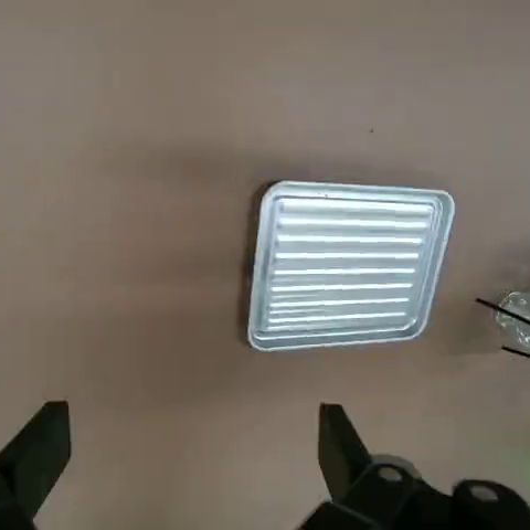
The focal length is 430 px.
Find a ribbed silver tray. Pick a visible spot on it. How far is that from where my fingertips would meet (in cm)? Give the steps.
Where the fingertips would meet: pixel (197, 410), depth ≈ 15.6 cm
Ribbed silver tray: pixel (349, 256), depth ≈ 51.5 cm
Ahead = object depth - fingertip depth = 51.5 - 15.6 = 35.9 cm
Right of the fingertips ≈ 16.3 cm
Down from the fingertips ≈ -6.8 cm
Distance = √(ahead² + right² + down²) = √(35.9² + 16.3² + (-6.8)²) = 40.0 cm
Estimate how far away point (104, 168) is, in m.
0.406
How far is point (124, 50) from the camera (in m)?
0.379
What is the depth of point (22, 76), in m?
0.363
